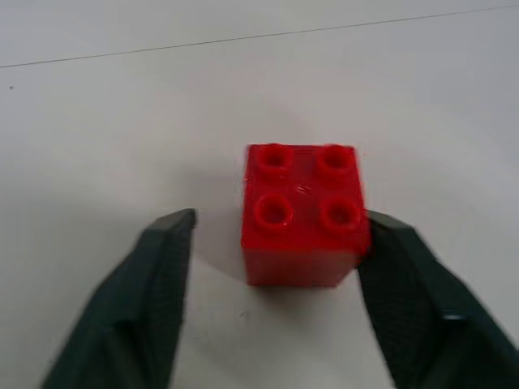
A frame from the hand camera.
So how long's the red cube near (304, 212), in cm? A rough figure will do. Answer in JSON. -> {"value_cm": 4}
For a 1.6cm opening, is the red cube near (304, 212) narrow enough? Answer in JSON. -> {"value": false}
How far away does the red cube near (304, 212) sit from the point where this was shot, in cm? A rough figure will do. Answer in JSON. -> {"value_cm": 8}
